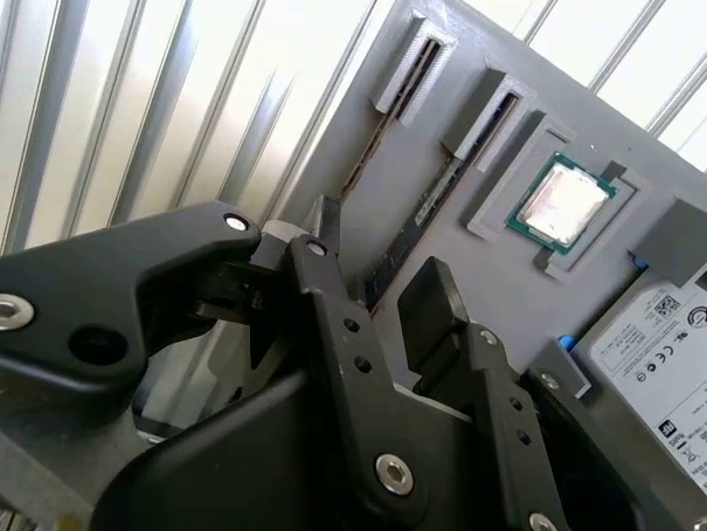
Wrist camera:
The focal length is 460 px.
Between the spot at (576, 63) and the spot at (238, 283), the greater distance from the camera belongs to the spot at (576, 63).
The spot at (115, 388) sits 6 centimetres from the camera.
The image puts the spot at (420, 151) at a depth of 20 centimetres.
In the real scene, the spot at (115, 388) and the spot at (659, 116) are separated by 24 centimetres, point to point.
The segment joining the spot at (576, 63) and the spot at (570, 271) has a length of 9 centimetres.
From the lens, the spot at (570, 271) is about 22 centimetres away.
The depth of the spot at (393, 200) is 21 centimetres.
